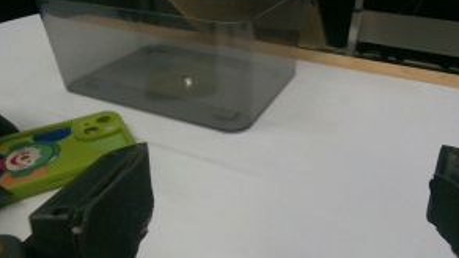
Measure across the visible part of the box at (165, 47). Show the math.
Physical span ≈ 24.5 cm
Opposite edges: (48, 37), (293, 59)
Apparent span = √((293 − 48)² + (59 − 37)²) = 246 px
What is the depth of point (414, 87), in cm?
38.9
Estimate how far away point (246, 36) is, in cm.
26.0
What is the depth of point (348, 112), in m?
0.34
